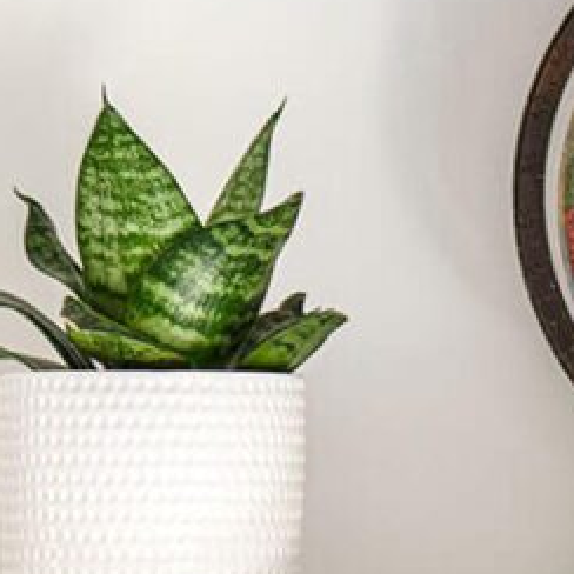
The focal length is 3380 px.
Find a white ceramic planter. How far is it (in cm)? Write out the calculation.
Position in the image: (149, 499)
Opposite edges: (1, 499), (302, 497)
Size in pixels = sqrt((302 - 1)^2 + (499 - 497)^2) = 301 px
Actual size ≈ 12.1 cm
Distance = focal length * actual size / size in pixels = 3380 * 12.1 / 301 = 135.9 cm
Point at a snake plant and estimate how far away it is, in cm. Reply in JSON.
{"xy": [156, 269], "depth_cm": 136.0}
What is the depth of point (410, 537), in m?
1.573
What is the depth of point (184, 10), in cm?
157.7
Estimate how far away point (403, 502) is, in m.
1.574
